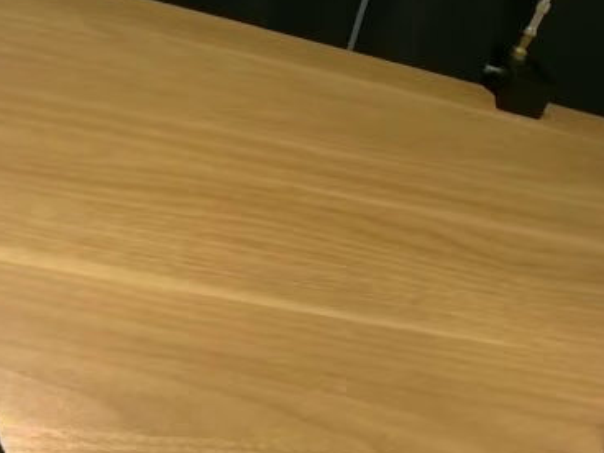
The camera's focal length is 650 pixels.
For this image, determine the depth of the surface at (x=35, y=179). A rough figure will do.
Approx. 34 centimetres
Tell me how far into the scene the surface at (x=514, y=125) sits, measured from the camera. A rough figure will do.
Approx. 57 centimetres
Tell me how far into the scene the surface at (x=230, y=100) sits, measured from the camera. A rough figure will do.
Approx. 47 centimetres
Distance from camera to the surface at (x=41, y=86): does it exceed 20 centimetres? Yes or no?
Yes
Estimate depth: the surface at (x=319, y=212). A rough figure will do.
Approx. 39 centimetres
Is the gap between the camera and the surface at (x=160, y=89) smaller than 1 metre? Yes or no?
Yes
